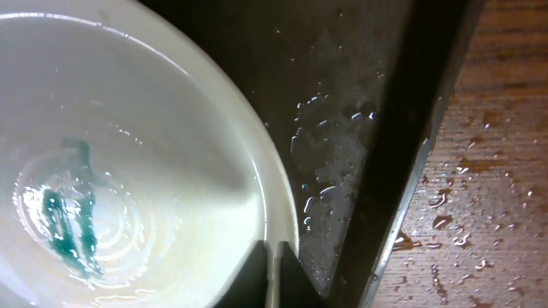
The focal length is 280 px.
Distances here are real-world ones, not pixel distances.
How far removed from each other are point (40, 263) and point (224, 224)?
0.084m

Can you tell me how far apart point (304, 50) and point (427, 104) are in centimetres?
5.3

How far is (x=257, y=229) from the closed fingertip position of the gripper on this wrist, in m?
0.020

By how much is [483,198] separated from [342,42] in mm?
92

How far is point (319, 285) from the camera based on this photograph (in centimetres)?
13.8

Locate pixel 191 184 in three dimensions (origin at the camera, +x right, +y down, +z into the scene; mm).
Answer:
(-31, 12, 108)

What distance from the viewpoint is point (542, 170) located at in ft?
0.379

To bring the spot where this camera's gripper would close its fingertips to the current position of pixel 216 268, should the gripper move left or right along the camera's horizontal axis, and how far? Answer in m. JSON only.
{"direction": "left", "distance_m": 0.023}

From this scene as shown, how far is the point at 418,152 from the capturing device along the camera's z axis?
11.5cm

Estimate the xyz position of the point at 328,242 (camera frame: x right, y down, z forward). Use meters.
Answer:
(0.027, 0.042, 0.130)

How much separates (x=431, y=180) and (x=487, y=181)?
24 millimetres

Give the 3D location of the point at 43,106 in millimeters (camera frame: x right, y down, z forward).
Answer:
(-83, -17, 100)

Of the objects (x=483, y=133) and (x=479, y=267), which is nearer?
(x=483, y=133)

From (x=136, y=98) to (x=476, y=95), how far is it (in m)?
0.128

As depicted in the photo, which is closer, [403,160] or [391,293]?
[403,160]

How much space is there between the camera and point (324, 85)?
108mm

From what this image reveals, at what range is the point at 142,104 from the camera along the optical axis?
10.0 centimetres

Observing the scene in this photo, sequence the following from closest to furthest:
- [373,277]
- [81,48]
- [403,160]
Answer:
1. [81,48]
2. [403,160]
3. [373,277]

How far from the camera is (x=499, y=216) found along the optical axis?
0.404ft

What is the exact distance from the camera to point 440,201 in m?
0.122

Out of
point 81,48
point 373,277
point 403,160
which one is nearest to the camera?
point 81,48

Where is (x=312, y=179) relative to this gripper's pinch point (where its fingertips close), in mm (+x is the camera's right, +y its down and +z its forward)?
(18, -23, 26)

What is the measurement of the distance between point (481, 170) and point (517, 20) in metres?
0.058

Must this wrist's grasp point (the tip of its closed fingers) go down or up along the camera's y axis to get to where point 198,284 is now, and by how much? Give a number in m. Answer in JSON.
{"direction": "down", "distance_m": 0.023}

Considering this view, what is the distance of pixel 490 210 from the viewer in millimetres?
123

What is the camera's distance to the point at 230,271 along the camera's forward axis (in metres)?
0.119

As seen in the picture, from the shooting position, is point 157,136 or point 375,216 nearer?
point 157,136
